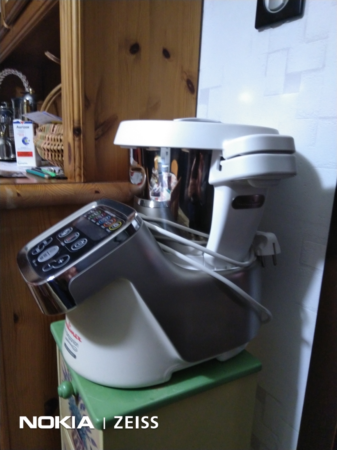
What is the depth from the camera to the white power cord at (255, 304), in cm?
55.9
